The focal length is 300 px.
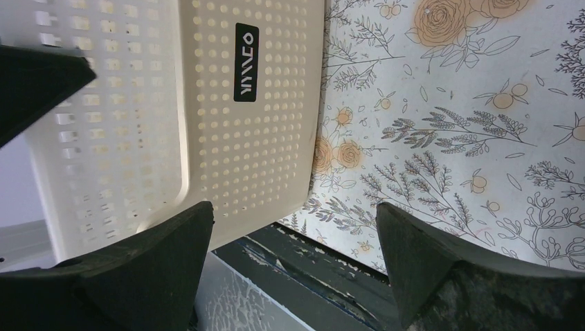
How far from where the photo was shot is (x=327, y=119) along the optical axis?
1.045 feet

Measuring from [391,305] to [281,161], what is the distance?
183 millimetres

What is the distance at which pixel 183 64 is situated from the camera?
0.190m

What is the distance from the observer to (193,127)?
0.211 m

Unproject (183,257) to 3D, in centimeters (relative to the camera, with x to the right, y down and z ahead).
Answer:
(-4.0, 3.4, 11.0)

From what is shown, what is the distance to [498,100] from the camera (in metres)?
0.204

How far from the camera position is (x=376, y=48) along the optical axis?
263 millimetres

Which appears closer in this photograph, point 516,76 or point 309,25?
point 516,76

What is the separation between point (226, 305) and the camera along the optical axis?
581 millimetres

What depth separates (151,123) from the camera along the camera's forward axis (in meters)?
0.189

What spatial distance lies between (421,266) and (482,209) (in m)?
0.166

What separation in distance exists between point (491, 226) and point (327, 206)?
0.163 metres

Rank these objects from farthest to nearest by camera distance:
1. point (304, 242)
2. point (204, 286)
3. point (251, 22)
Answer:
point (204, 286), point (304, 242), point (251, 22)

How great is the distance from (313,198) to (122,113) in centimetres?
22.9

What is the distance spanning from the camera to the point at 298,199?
1.114 ft

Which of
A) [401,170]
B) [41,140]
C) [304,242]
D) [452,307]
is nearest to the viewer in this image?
[452,307]

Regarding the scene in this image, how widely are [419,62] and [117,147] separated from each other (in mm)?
227

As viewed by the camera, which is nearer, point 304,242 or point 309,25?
point 309,25

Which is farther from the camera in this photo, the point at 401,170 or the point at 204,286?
the point at 204,286

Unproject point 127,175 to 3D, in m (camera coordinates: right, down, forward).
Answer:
(-0.103, 0.006, 0.187)

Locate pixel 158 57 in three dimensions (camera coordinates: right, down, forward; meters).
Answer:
(-0.082, -0.066, 0.183)

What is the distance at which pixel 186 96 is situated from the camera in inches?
7.74
